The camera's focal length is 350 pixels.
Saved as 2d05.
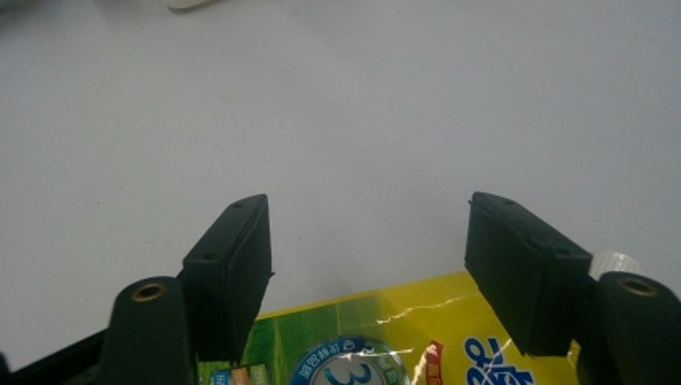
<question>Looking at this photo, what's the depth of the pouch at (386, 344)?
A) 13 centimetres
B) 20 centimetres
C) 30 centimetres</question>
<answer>A) 13 centimetres</answer>
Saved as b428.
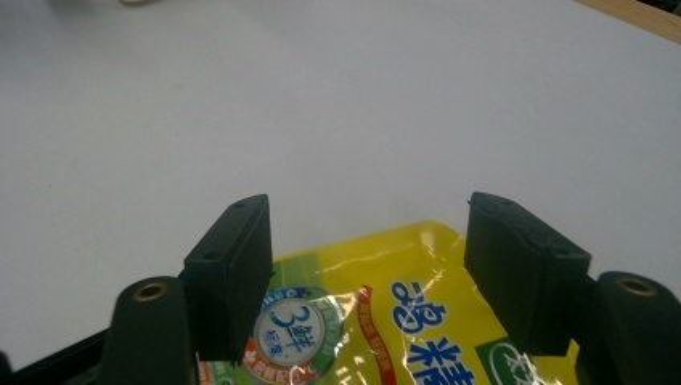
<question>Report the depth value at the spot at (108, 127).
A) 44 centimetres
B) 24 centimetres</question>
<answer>B) 24 centimetres</answer>
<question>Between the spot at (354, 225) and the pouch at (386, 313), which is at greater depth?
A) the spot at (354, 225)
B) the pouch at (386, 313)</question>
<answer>A) the spot at (354, 225)</answer>
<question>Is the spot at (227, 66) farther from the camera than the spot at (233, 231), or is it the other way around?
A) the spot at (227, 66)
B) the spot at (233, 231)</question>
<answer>A) the spot at (227, 66)</answer>
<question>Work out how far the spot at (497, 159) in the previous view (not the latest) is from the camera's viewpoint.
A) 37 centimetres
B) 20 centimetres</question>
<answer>B) 20 centimetres</answer>
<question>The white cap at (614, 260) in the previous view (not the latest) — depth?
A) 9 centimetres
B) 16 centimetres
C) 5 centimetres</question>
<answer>B) 16 centimetres</answer>
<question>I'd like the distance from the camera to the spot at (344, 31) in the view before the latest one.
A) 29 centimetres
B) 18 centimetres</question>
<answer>A) 29 centimetres</answer>
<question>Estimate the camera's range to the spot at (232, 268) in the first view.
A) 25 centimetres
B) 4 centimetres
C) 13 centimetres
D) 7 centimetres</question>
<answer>D) 7 centimetres</answer>
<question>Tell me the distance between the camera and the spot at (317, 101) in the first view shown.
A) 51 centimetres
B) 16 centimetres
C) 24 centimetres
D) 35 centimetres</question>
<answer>C) 24 centimetres</answer>
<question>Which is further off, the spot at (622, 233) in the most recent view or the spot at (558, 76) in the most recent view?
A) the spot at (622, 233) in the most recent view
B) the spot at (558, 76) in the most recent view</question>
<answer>B) the spot at (558, 76) in the most recent view</answer>
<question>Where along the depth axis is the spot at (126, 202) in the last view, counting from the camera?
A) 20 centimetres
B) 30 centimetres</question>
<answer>A) 20 centimetres</answer>
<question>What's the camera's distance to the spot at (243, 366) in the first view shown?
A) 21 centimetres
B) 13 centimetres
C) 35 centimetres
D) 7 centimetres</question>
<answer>B) 13 centimetres</answer>
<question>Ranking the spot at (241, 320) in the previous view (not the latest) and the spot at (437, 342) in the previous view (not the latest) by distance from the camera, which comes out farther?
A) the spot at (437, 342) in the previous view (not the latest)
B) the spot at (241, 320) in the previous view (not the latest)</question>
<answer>A) the spot at (437, 342) in the previous view (not the latest)</answer>
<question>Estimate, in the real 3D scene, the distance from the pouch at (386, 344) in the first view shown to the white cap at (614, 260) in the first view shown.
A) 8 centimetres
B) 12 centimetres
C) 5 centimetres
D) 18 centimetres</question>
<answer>B) 12 centimetres</answer>
